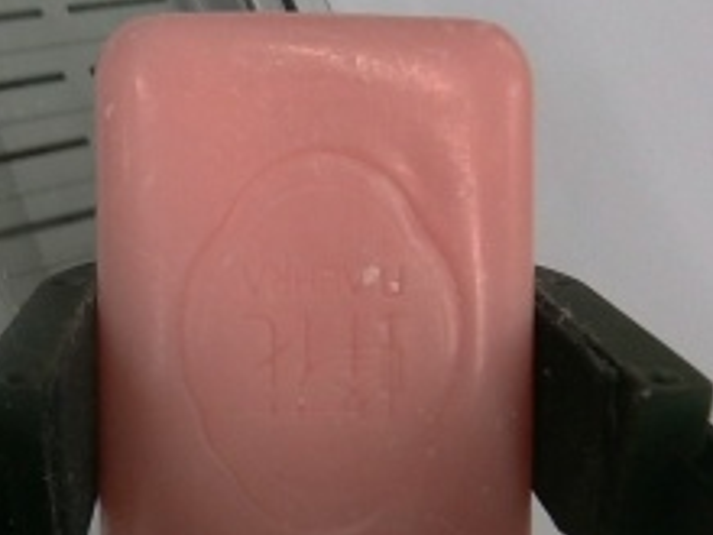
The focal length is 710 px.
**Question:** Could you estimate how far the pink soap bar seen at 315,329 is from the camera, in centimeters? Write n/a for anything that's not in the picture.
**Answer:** roughly 7.7 centimetres

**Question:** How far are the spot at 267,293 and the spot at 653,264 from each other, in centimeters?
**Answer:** roughly 18.1 centimetres

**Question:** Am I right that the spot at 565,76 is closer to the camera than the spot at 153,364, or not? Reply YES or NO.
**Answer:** NO

